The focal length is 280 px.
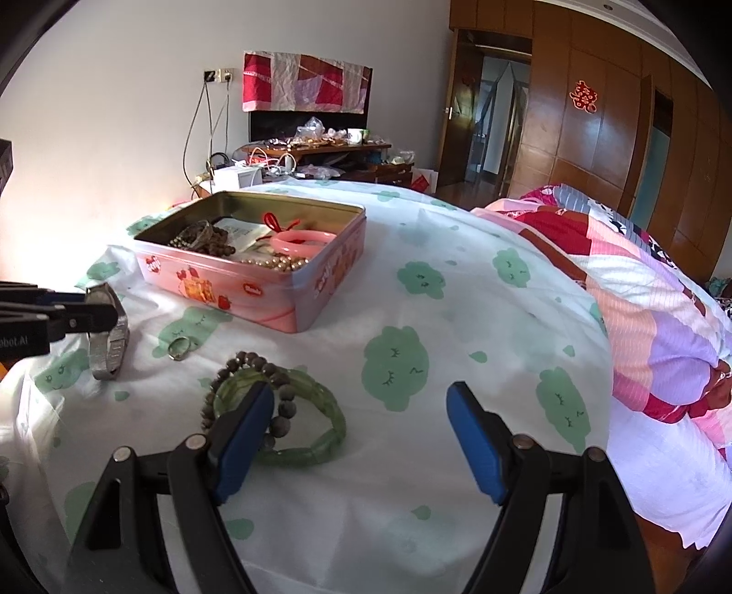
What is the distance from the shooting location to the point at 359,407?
0.147 meters

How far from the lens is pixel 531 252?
1.019 feet

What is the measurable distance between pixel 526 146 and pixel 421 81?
124.5 cm

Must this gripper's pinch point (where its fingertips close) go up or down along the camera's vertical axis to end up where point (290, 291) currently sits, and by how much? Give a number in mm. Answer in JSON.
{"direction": "up", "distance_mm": 49}

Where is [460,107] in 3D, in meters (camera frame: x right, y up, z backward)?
(1.213, 2.418, -2.507)

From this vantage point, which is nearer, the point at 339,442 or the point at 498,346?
the point at 339,442

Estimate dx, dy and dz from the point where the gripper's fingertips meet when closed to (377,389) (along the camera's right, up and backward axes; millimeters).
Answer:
(10, -9, -28)

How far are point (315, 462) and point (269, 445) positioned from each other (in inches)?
0.91

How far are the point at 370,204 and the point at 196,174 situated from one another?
53.04 inches

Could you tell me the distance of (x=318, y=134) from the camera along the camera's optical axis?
129.9 centimetres

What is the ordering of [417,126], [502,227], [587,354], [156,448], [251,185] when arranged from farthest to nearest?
[417,126], [251,185], [502,227], [587,354], [156,448]

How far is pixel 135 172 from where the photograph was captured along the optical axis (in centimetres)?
93.8

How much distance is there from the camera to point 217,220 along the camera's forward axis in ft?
1.056

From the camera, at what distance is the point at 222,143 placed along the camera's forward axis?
121.3 cm

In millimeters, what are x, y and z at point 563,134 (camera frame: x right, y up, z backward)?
(1987, 1703, -1732)

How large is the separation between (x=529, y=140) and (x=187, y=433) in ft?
10.624

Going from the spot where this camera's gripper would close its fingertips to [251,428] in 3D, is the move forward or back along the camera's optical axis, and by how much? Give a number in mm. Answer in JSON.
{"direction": "back", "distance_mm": 48}

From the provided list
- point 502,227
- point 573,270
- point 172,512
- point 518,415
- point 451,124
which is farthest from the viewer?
point 451,124

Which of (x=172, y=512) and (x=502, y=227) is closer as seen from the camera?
(x=172, y=512)

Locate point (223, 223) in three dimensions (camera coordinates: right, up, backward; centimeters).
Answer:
(-17.3, 11.4, -32.2)

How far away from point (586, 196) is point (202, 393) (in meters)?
1.945

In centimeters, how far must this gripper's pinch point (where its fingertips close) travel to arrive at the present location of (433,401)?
5.1

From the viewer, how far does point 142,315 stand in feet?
0.615

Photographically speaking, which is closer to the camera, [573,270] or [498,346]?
[498,346]

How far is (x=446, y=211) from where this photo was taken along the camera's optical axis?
392 mm

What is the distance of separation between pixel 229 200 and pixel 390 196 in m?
0.250

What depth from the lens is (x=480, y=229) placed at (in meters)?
0.355
